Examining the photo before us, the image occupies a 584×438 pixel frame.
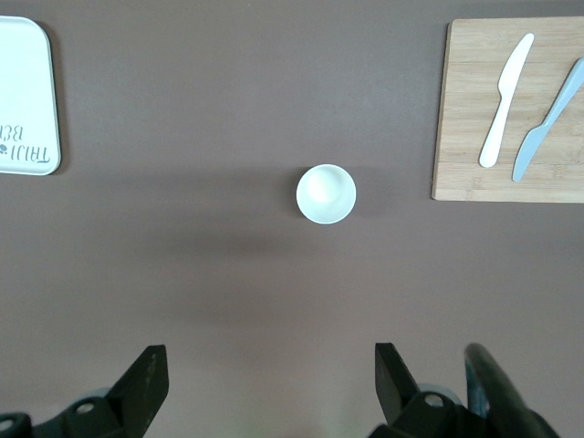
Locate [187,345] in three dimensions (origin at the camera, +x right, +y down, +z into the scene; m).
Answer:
(-0.184, 0.216, 0.607)

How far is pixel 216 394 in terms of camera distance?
62.7 centimetres

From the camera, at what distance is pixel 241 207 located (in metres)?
0.544

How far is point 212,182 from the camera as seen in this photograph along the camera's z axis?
53.7 cm

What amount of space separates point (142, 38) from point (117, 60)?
50mm

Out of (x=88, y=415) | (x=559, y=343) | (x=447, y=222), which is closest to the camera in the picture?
(x=88, y=415)

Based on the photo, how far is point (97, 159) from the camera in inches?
21.22

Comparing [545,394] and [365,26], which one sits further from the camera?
[545,394]

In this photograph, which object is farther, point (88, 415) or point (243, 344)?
point (243, 344)

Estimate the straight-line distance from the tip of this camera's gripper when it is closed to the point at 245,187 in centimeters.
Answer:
39.3

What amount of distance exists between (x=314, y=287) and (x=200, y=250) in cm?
19.2

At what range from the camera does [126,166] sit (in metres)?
0.539

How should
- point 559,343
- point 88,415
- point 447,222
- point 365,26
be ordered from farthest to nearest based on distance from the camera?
point 559,343 → point 447,222 → point 365,26 → point 88,415

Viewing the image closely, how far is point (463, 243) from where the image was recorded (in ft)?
1.759

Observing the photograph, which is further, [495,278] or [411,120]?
[495,278]

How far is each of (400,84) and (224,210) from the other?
1.032 feet

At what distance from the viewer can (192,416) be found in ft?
2.106

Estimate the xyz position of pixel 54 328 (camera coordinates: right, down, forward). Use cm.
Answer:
(-42.3, 19.1, 61.6)

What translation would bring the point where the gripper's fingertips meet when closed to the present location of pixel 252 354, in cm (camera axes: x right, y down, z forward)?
(-6.1, 17.0, 43.9)

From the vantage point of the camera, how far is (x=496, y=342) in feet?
1.873

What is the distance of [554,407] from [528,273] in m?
0.252

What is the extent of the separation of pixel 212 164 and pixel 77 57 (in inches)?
9.63

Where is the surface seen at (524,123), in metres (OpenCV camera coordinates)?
(0.313, -0.132, 0.476)

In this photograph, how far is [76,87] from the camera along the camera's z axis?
51.5 cm

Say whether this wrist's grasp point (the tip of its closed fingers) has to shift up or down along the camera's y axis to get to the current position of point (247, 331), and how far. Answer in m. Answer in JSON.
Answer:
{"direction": "down", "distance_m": 0.127}

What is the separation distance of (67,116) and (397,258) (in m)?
0.546

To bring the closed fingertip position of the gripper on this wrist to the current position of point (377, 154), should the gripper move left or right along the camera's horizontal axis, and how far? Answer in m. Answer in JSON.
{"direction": "right", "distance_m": 0.132}
